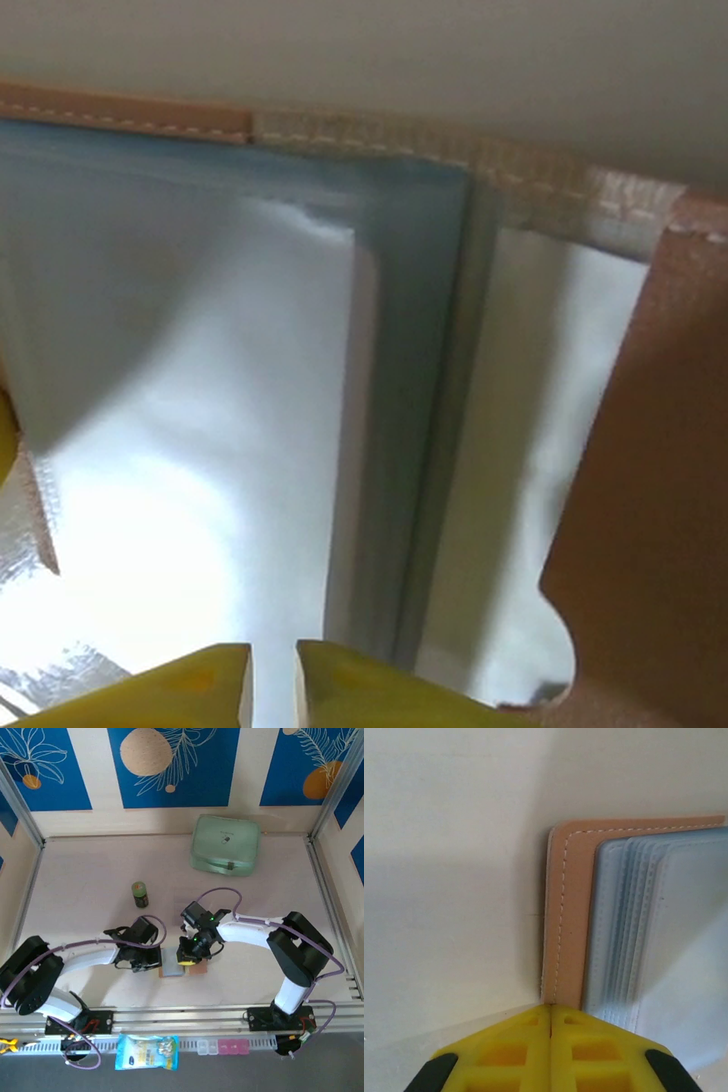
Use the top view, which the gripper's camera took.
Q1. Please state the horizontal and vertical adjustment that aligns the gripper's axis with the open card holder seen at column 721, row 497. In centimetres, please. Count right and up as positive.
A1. [4.3, 3.6]

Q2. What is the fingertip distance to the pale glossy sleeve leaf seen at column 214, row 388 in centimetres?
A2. 4.0

